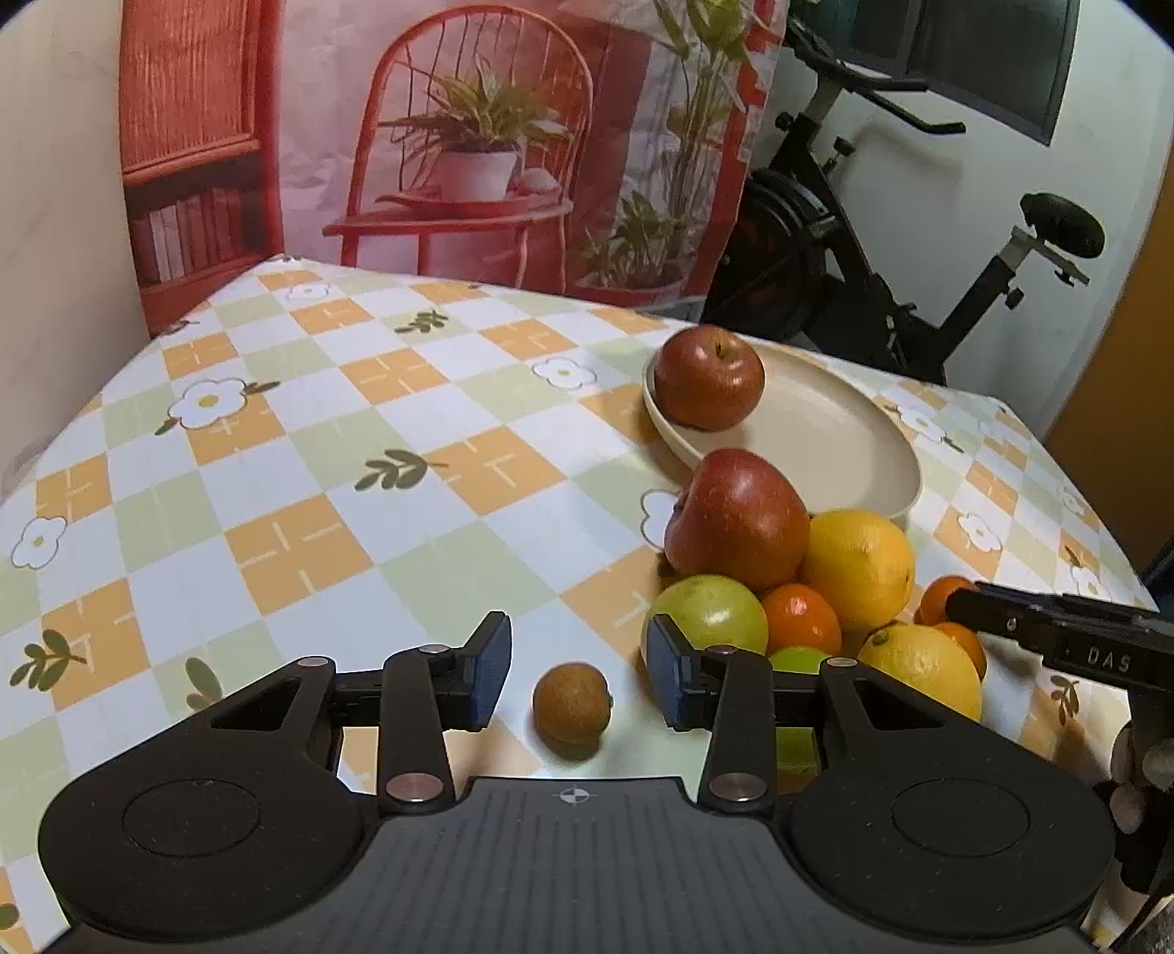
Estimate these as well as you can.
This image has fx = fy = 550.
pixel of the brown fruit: (x=571, y=703)
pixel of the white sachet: not visible
